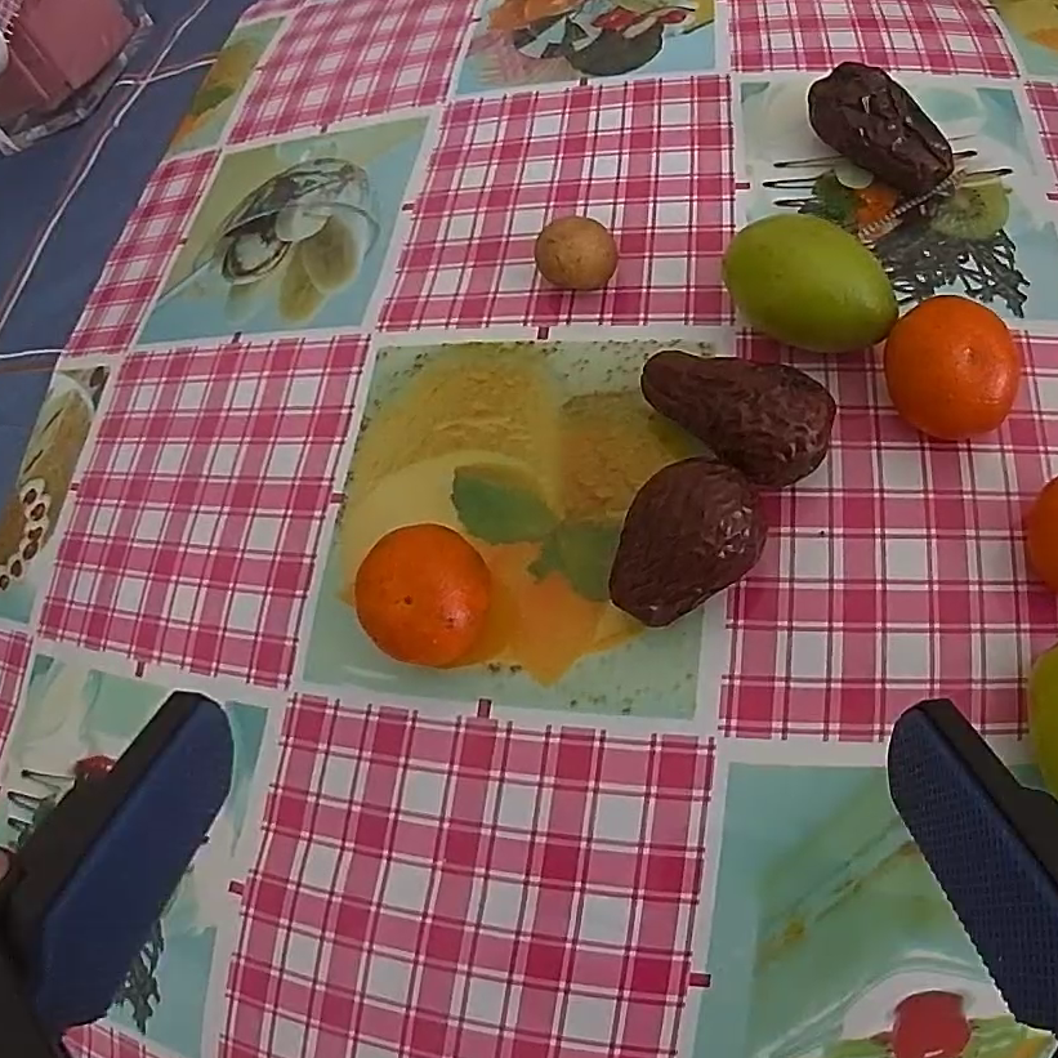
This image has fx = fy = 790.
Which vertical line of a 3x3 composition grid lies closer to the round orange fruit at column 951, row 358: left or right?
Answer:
Right.
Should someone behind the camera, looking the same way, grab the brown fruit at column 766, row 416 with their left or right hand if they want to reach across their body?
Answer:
Left.
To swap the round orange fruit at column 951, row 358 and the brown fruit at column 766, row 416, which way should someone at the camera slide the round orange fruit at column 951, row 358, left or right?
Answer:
Left.
